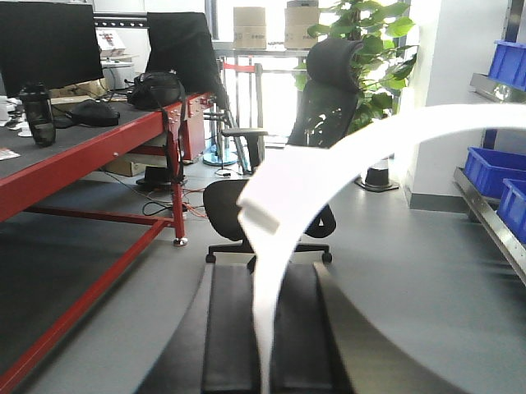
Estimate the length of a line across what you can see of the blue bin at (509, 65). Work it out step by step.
Physical size ≈ 16.2 cm
Edge pixels: (506, 84), (513, 43)
Apparent size = √((513 − 506)² + (84 − 43)²) = 42 px
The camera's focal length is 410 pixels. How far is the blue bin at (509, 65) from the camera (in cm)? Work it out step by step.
Depth = focal length × physical size ÷ apparent size = 410 × 16.2 ÷ 42 = 158.1 cm
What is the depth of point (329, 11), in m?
2.764
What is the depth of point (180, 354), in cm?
7.5
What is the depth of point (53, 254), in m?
2.143
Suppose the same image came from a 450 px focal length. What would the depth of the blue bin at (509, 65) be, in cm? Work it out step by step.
Depth = focal length × physical size ÷ apparent size = 450 × 16.2 ÷ 42 = 173.6 cm
